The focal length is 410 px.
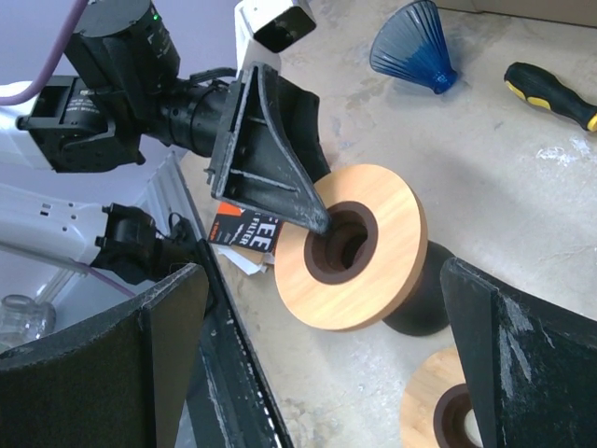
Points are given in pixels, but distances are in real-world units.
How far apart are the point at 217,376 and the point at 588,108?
1.592 feet

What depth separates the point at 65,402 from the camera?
71mm

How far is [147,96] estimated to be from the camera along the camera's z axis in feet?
1.02

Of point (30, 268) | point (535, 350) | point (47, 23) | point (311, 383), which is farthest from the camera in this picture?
point (30, 268)

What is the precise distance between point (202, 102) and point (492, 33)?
33.6 centimetres

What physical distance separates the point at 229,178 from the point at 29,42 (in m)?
0.54

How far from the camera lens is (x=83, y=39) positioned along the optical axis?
28.1cm

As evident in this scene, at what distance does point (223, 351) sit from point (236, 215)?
0.17 metres

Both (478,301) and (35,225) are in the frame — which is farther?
(35,225)

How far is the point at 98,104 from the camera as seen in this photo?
1.057 feet

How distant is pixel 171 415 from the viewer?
11.5 cm

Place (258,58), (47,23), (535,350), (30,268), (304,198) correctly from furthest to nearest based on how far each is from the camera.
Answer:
(30,268) → (47,23) → (258,58) → (304,198) → (535,350)

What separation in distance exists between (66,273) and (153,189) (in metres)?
0.31

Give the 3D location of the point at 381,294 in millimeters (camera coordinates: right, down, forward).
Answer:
(50, 42, 241)

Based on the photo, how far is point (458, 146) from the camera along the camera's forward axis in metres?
0.41

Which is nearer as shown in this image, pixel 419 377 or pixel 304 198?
pixel 304 198

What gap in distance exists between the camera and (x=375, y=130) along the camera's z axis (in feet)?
1.64

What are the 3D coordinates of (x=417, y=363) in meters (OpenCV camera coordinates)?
(0.108, 0.126, 0.358)

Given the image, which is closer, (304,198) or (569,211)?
(304,198)

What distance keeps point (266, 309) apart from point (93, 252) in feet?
0.72

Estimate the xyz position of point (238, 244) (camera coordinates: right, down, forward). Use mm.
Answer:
(-72, 24, 494)

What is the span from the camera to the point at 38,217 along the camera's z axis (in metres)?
0.48

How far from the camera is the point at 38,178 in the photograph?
75.7 centimetres
